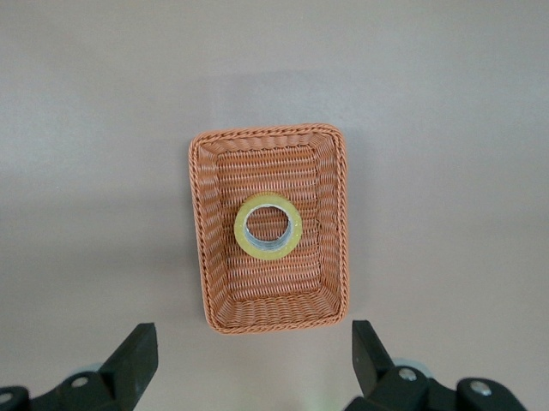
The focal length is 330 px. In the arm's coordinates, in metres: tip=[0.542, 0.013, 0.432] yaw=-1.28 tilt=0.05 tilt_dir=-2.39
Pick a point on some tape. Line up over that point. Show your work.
Tape: pixel (263, 250)
Where the gripper would land: (262, 206)
Gap right in the picture ≈ 0.002 m
Gap up in the picture ≈ -0.075 m
Picture right, in the arm's axes = (cos(yaw), sin(yaw)) = (cos(-1.28), sin(-1.28)) = (0.287, -0.958)
Picture up, in the arm's axes = (-sin(yaw), cos(yaw)) = (0.958, 0.287)
Move = gap right * picture right + gap up * picture up = 0.002 * (0.287, -0.958) + (-0.075) * (0.958, 0.287) = (-0.071, -0.023) m
Goal = tip + move = (0.542, 0.013) + (-0.071, -0.023) = (0.471, -0.010) m
Length of the move = sqrt((-0.071)^2 + (-0.023)^2) = 0.075 m
Lined up to begin with (within 0.02 m)? 0.075 >= 0.02, so no
